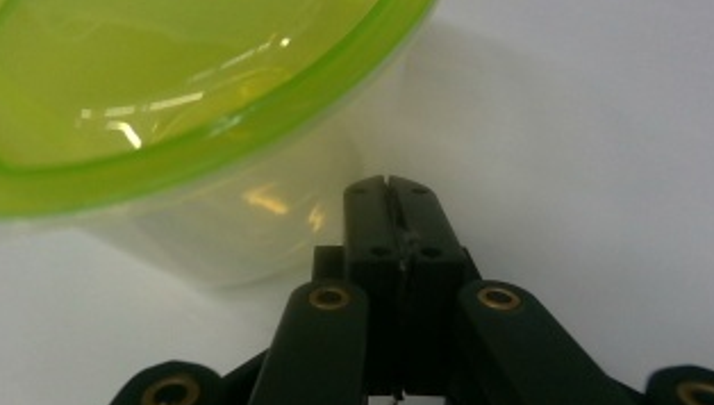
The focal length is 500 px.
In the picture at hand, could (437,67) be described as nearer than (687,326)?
No

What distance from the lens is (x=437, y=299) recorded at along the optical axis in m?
0.078

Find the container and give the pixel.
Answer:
(196,119)

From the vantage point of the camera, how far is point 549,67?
154 millimetres

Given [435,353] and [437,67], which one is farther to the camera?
[437,67]

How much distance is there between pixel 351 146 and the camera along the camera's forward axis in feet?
0.415

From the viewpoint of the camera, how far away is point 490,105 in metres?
0.148

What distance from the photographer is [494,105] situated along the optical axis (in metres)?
0.148

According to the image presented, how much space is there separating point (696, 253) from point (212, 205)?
0.117 metres

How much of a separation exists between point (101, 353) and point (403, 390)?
7.8 cm

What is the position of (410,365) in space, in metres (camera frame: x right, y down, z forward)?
(0.008, 0.026, 0.080)

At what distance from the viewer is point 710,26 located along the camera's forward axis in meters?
0.159

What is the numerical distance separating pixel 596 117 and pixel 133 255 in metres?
0.131

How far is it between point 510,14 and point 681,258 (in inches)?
3.65

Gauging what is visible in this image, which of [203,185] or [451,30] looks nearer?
[203,185]

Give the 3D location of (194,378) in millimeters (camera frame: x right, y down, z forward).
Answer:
(-20, 22, 60)

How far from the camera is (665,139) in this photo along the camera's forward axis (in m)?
0.139

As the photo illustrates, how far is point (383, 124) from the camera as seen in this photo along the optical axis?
134 mm
